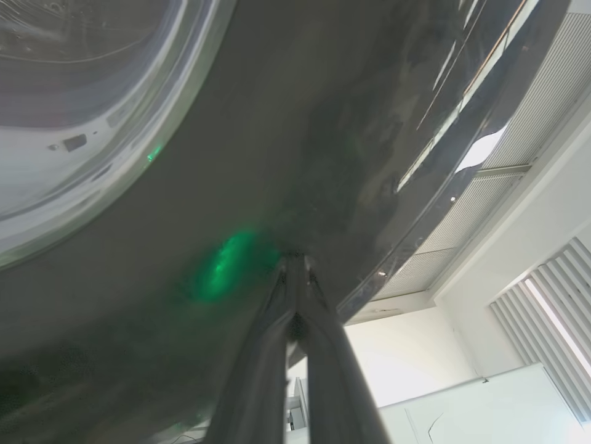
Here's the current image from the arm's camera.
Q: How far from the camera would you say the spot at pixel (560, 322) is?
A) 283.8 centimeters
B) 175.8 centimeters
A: B
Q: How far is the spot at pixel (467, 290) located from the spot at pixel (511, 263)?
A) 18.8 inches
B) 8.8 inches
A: A
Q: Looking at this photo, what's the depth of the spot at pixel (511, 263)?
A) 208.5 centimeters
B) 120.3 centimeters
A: A
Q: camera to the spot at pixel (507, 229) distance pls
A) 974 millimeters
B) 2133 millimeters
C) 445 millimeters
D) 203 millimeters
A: B
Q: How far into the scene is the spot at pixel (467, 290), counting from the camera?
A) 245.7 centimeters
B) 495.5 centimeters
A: A
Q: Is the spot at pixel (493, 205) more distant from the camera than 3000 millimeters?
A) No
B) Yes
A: A
